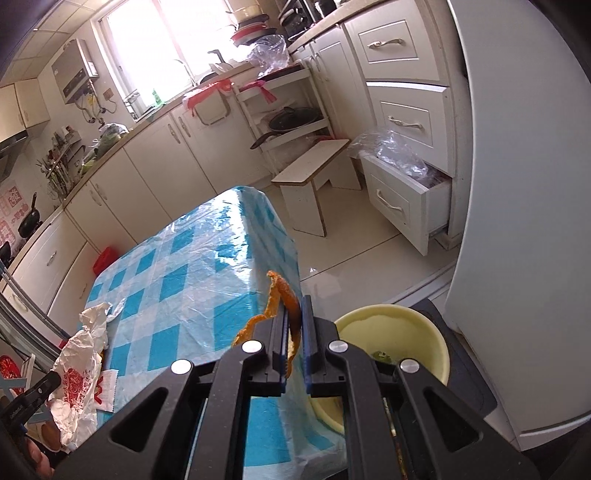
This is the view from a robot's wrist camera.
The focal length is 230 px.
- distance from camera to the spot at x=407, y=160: 508 mm
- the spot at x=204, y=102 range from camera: 879 mm
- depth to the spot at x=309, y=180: 754 mm
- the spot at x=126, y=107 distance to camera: 1154 mm
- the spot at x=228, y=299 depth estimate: 237 mm
